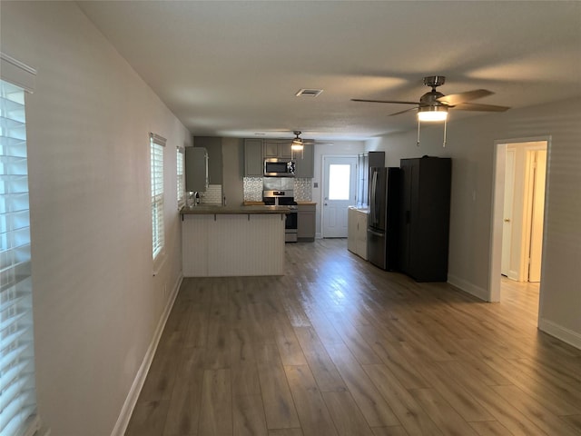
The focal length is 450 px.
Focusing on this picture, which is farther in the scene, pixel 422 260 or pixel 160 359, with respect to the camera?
pixel 422 260

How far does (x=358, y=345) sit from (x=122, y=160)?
9.08 feet

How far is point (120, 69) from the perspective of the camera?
2961 millimetres

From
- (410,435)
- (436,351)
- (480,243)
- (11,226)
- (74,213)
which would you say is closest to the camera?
(11,226)

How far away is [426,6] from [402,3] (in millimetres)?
128

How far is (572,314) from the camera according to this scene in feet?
14.7

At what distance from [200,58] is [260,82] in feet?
2.70

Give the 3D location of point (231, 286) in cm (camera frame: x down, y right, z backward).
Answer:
(99, -86, -652)

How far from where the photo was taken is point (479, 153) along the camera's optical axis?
6066 millimetres

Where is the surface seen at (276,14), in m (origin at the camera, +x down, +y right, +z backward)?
(-0.98, -0.07, -2.18)

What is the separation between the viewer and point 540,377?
3715 millimetres

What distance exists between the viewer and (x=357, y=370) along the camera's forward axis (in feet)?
12.5

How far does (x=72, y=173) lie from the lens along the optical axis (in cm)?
198

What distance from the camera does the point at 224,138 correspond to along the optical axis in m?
10.3

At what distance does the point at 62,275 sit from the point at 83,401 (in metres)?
0.69

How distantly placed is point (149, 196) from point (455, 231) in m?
4.59

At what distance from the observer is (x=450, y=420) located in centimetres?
307

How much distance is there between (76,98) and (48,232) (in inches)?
27.8

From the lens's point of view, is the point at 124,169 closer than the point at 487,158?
Yes

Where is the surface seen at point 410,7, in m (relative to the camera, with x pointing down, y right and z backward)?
(-0.97, 0.56, -2.09)

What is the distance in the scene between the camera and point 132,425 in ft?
9.68

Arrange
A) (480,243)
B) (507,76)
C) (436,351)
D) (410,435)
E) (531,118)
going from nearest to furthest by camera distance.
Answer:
(410,435)
(507,76)
(436,351)
(531,118)
(480,243)

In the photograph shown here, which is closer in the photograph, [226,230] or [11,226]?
[11,226]
